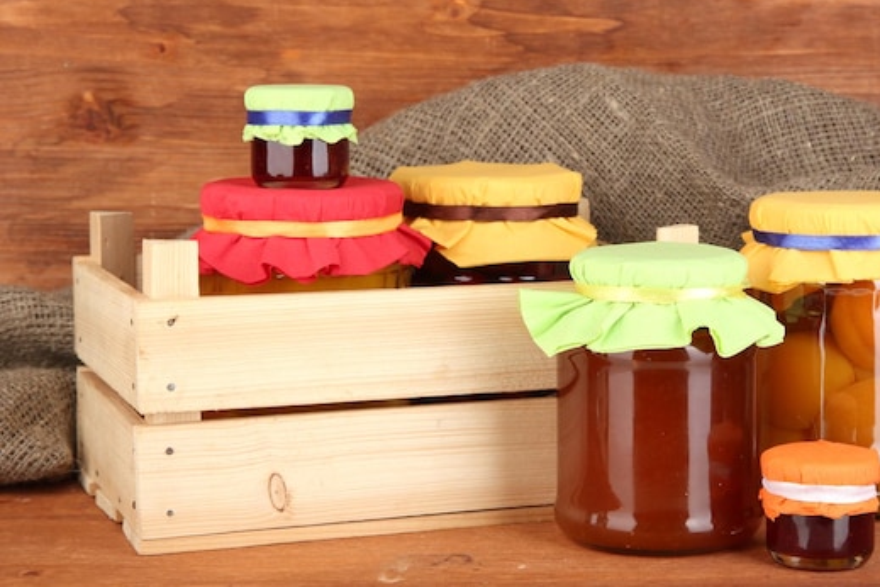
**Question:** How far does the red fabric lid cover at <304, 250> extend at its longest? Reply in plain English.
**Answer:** My estimate is 0.104 meters.

